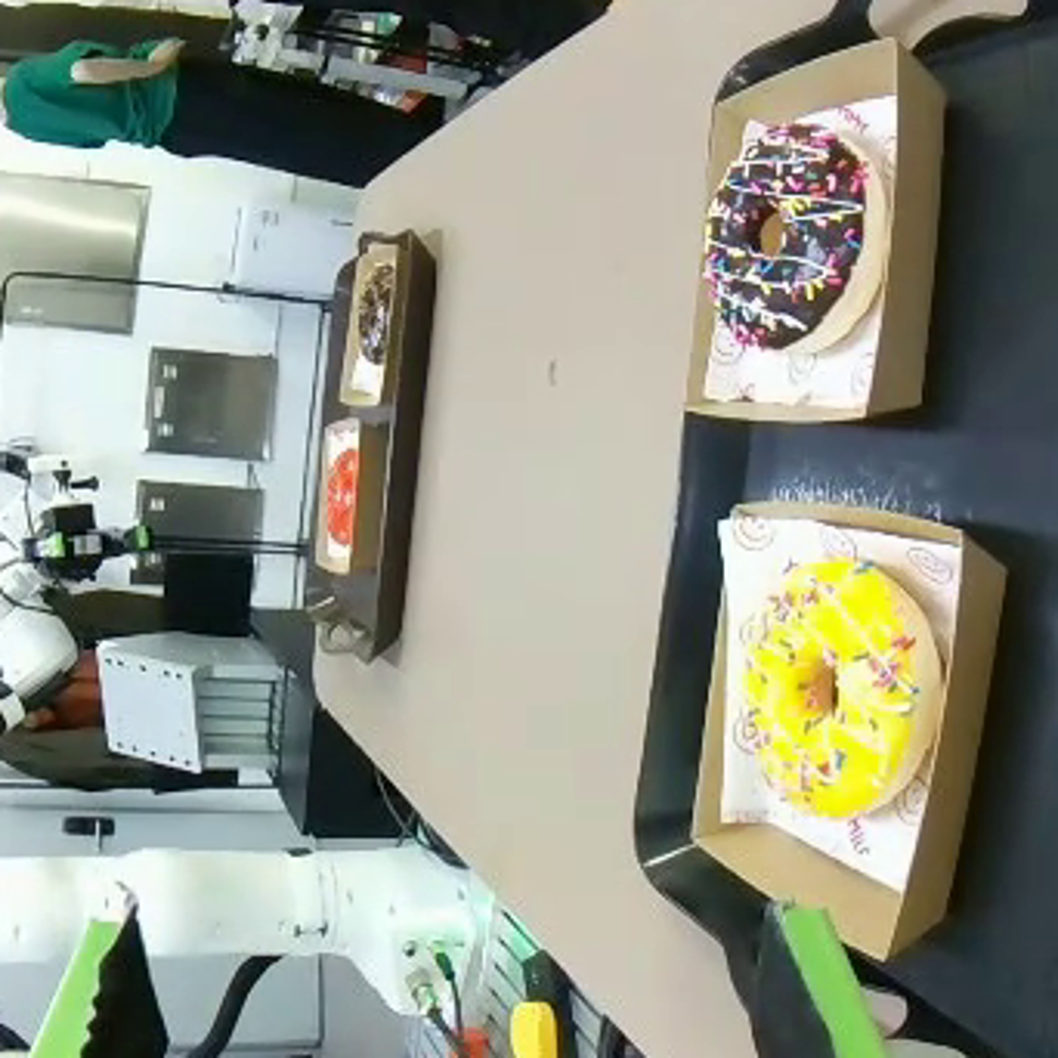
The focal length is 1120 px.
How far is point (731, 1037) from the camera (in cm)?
48.5
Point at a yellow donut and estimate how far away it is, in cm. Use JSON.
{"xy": [842, 669], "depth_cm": 37.7}
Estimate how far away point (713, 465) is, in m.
0.493
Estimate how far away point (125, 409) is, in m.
4.323
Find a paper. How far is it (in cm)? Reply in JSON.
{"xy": [877, 846], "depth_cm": 37.0}
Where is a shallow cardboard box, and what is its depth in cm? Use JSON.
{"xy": [877, 923], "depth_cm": 35.7}
